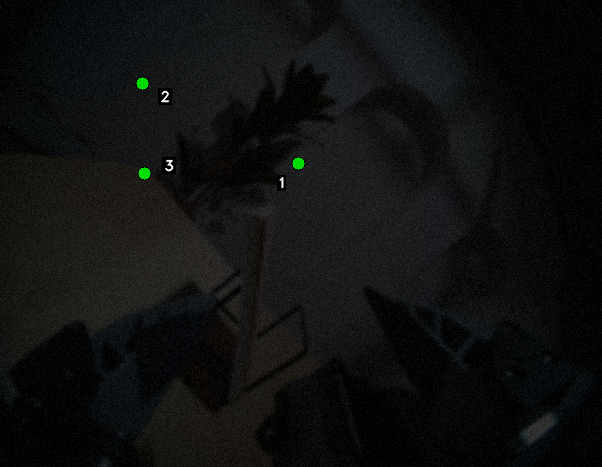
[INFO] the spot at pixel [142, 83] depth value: 1.47 meters
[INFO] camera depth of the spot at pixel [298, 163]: 1.68 meters
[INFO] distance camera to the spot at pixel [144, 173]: 0.50 meters
